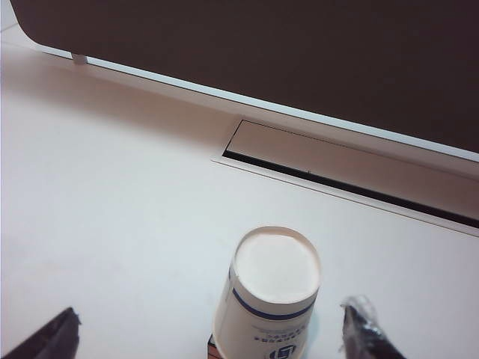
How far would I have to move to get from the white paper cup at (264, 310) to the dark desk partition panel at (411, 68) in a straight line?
0.391 m
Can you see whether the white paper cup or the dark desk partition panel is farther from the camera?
The dark desk partition panel
